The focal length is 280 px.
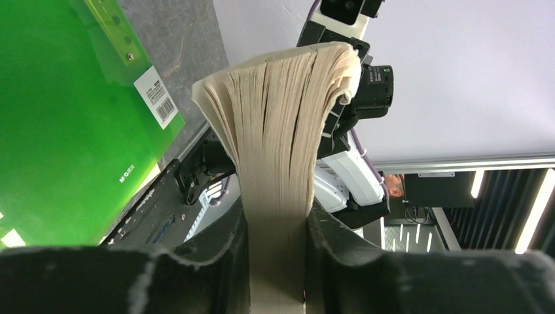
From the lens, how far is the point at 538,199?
8.737 feet

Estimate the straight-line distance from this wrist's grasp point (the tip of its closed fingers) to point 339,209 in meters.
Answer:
0.470

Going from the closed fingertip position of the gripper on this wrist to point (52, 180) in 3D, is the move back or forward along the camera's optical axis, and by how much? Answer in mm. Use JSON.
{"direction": "forward", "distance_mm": 97}

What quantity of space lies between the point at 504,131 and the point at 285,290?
0.861 meters

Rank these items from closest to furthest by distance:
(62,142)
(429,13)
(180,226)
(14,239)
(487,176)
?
(14,239), (62,142), (180,226), (429,13), (487,176)

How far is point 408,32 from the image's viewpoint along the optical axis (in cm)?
63.5

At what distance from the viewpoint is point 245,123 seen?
0.323ft

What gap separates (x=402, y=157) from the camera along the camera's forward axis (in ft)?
2.680

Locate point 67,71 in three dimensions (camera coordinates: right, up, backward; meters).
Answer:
(-0.197, 0.079, -0.257)

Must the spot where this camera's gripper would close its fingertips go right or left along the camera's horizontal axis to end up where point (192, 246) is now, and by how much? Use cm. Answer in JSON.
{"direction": "left", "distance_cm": 2.2}

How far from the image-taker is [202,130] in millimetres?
545

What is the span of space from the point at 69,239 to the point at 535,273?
32.6 cm

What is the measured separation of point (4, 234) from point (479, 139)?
0.925 metres

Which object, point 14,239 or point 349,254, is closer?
point 349,254

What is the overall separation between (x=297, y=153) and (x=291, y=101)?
0.019 metres

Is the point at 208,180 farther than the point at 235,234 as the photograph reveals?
Yes

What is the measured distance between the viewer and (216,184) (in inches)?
22.97

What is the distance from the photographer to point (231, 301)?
0.068m

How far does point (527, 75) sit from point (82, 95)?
0.864 meters

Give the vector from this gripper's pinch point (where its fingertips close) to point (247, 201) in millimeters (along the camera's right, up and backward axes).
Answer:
(-11, 3, 45)

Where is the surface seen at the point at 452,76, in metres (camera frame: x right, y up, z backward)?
(0.410, 0.197, -0.674)

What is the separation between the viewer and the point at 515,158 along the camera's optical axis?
2.503ft

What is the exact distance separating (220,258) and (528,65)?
84.9 cm

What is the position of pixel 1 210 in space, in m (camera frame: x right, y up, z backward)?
(-0.211, -0.040, -0.211)

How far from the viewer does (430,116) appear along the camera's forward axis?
73.7 cm

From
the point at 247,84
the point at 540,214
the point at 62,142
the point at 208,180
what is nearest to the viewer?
the point at 247,84

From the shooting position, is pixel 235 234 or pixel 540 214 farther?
pixel 540 214
